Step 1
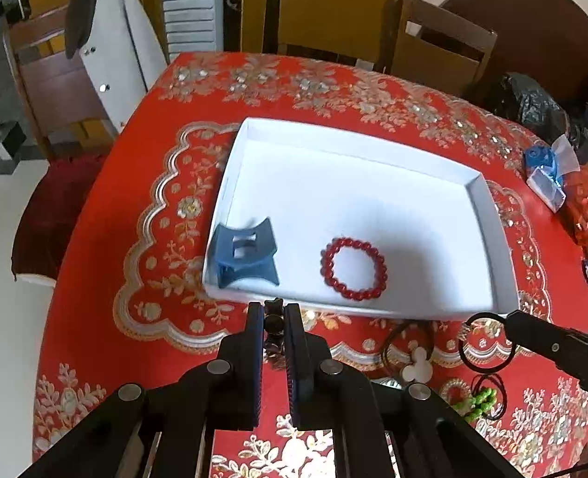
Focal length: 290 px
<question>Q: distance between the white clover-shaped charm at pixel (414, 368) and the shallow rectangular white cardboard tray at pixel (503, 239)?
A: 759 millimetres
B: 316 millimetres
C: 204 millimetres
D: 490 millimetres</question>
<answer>C</answer>
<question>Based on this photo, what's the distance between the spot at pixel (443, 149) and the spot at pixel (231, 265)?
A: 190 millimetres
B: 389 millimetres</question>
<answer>B</answer>
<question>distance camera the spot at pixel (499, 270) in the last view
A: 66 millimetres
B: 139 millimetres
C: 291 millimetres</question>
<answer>C</answer>
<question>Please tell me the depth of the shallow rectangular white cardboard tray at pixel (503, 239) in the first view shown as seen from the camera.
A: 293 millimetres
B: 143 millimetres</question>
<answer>A</answer>
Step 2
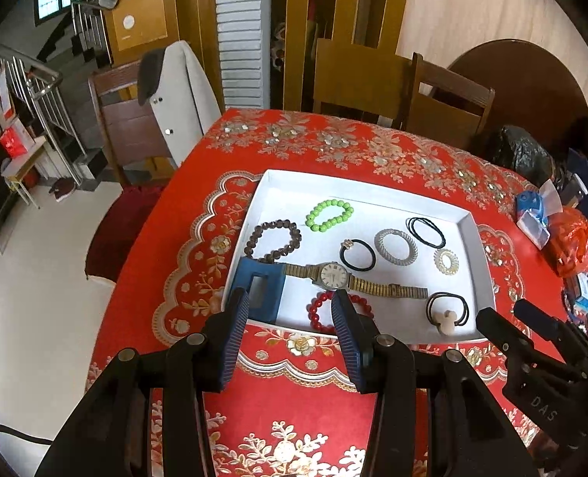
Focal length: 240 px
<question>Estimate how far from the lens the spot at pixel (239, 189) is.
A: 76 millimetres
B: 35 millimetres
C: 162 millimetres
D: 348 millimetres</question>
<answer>D</answer>
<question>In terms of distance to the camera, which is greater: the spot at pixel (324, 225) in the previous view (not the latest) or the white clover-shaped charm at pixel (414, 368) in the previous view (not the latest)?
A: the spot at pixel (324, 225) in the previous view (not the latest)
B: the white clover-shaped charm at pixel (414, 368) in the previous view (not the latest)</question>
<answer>A</answer>
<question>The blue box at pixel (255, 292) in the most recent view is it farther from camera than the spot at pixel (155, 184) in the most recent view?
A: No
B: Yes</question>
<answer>A</answer>
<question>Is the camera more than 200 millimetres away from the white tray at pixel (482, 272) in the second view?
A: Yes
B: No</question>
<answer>A</answer>
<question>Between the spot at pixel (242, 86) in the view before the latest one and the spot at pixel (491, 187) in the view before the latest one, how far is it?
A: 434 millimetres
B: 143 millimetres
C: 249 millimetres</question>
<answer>A</answer>
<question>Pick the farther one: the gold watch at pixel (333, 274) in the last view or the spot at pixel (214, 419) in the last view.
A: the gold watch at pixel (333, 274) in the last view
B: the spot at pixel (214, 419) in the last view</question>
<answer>A</answer>
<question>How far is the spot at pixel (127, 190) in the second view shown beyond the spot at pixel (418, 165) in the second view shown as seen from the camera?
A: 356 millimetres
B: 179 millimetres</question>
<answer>A</answer>
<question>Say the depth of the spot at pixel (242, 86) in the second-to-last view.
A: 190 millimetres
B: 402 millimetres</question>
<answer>B</answer>
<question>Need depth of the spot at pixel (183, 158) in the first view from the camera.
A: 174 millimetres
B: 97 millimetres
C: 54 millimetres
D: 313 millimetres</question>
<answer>D</answer>
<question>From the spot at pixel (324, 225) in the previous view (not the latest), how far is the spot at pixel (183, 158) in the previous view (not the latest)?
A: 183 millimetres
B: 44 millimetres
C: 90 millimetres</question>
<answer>A</answer>
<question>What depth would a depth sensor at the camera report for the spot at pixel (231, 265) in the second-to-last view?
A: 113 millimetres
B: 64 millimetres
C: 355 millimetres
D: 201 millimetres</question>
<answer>D</answer>
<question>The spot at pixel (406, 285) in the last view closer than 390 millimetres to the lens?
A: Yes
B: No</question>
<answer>A</answer>
